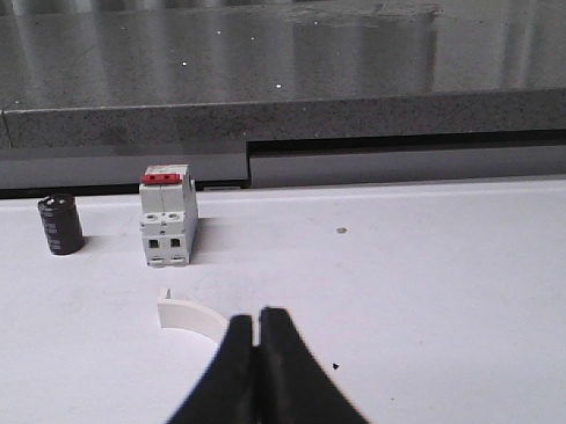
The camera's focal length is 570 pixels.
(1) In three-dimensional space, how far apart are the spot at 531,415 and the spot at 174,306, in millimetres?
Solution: 227 mm
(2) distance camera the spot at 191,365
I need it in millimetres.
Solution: 370 mm
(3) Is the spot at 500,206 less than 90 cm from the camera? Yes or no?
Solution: yes
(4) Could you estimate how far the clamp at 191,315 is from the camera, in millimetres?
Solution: 393 mm
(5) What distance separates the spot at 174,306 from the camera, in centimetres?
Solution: 39.4 cm
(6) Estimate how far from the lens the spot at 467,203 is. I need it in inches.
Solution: 21.5 in
